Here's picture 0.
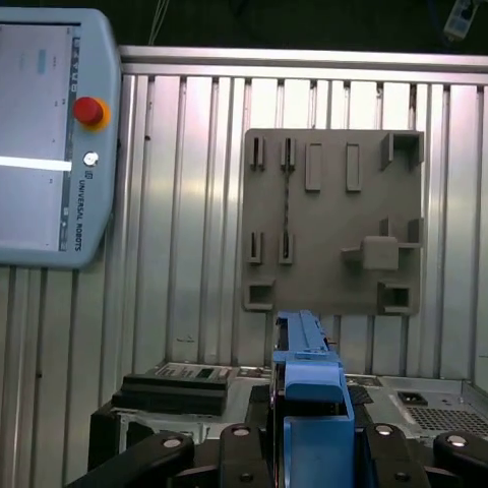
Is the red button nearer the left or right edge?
left
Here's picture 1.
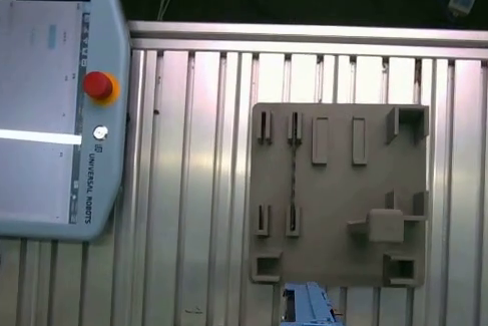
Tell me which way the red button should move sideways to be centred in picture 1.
right
